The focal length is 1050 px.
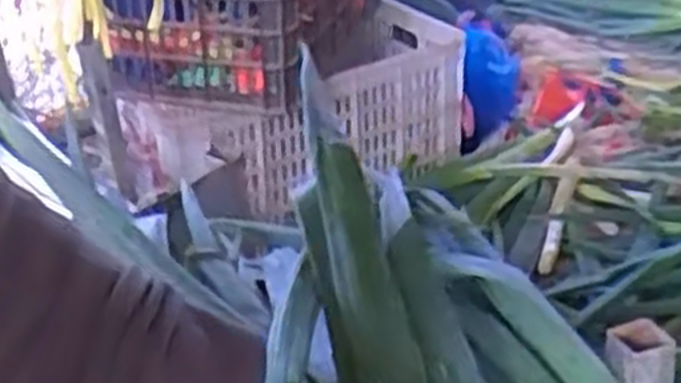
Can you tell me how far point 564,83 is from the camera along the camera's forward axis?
1964 millimetres

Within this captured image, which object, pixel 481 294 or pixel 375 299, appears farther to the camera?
pixel 481 294

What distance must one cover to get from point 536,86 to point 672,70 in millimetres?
472

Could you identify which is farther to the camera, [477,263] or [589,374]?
[477,263]

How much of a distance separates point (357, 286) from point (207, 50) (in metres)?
0.848

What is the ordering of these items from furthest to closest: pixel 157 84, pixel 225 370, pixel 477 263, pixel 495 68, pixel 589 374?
pixel 495 68, pixel 157 84, pixel 477 263, pixel 589 374, pixel 225 370

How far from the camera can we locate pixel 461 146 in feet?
5.474

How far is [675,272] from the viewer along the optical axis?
1.371 m

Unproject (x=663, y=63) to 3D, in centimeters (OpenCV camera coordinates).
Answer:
(67.0, -26.9, 225.3)

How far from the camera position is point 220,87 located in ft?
4.512

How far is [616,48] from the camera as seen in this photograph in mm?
2218

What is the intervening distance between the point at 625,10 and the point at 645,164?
0.759 metres

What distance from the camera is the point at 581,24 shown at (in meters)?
2.354

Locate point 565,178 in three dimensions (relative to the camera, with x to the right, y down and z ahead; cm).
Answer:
(33.7, -2.1, 162.1)

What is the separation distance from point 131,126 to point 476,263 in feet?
2.921

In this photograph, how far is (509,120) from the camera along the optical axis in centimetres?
181.5

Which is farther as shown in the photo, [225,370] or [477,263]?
[477,263]

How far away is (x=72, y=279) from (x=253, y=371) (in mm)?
70

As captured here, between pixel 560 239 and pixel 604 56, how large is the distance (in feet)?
2.611

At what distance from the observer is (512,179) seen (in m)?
1.600

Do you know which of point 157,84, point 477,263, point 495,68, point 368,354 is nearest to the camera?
point 368,354

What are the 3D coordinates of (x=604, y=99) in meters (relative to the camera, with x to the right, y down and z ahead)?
(0.475, -0.168, 1.946)

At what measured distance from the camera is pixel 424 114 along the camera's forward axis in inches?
63.54
